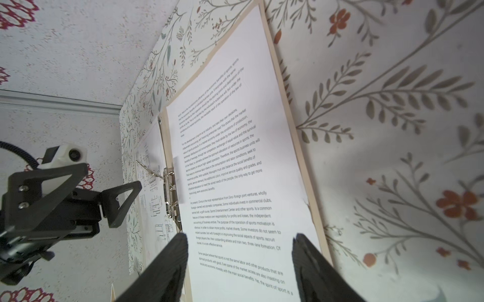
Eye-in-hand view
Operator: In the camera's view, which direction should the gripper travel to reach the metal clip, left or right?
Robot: left
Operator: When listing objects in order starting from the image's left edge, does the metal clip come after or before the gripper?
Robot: before
